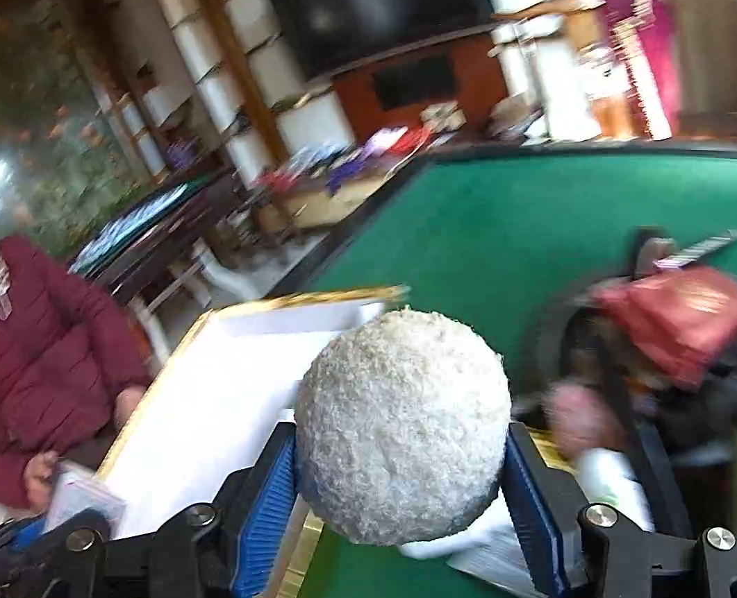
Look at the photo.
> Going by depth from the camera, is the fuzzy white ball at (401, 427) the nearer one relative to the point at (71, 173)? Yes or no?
yes
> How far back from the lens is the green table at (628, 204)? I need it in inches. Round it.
16 in
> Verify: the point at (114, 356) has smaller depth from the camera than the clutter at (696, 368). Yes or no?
no
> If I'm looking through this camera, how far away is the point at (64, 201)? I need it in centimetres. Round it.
235 cm
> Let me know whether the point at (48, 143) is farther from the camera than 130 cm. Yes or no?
yes
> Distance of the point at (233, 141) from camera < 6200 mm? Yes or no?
yes
